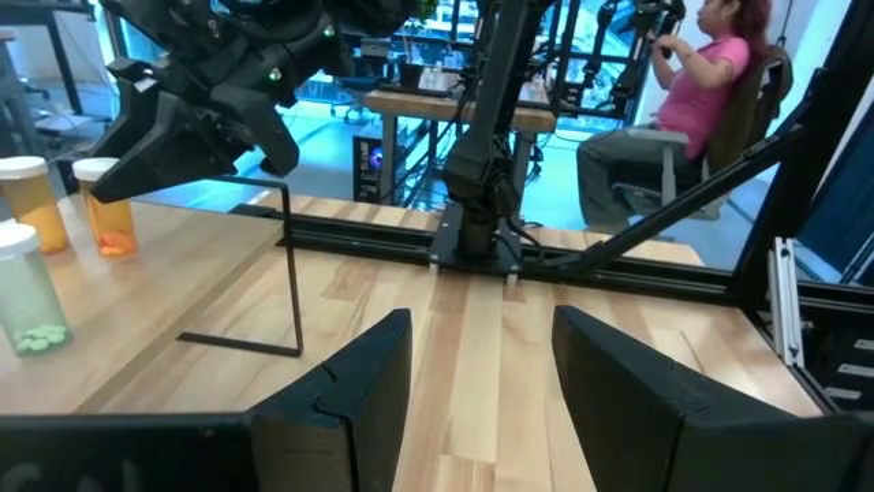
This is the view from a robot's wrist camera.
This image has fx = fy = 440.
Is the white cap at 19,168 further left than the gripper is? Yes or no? Yes.
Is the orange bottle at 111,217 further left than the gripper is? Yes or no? Yes.
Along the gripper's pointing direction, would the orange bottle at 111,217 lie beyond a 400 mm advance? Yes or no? No.
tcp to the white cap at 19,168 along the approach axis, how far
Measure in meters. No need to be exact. That'd be 0.18 m.
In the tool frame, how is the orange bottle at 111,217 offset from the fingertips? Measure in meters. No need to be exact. You'd move 0.22 m to the left, 0.02 m down and 0.17 m forward.
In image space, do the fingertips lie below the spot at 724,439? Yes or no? No.
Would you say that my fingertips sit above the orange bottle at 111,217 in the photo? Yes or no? No.
